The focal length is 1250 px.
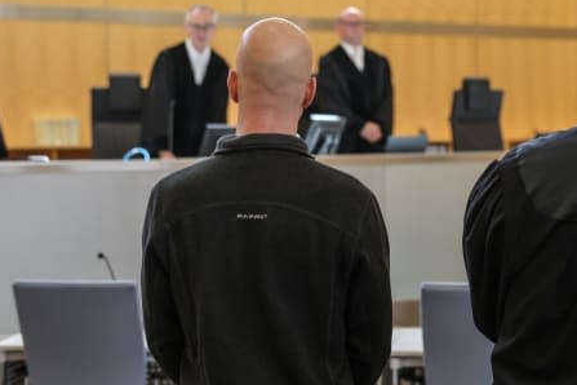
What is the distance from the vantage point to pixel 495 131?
8.70m

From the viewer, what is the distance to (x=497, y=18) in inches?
448

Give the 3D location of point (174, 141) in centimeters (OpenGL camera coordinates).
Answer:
(-71, 32, -789)

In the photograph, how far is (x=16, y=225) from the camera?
215 inches

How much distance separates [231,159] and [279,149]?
8cm

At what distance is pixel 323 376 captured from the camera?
6.16 ft

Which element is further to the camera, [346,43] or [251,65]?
[346,43]

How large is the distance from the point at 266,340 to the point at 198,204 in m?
0.23

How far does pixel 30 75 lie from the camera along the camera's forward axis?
9.20m

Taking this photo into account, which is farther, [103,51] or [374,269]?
[103,51]

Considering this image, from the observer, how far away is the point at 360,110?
28.6 ft

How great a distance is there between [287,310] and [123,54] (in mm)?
7892

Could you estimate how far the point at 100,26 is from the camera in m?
9.46

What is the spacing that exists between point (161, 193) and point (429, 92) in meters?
9.24

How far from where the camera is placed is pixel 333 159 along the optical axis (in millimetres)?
6253

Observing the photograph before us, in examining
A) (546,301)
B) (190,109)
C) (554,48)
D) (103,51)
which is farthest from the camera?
(554,48)

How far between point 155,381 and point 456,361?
1.09m

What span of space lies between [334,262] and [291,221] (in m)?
0.09

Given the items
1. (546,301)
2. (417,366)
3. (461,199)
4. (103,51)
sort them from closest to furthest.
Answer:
1. (546,301)
2. (417,366)
3. (461,199)
4. (103,51)

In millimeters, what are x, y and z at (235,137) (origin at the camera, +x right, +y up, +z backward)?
(-81, 84, -1919)

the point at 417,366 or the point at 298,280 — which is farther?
the point at 417,366

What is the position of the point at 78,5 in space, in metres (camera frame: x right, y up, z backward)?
(-1.56, 1.39, -9.35)

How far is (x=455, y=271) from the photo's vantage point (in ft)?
21.7
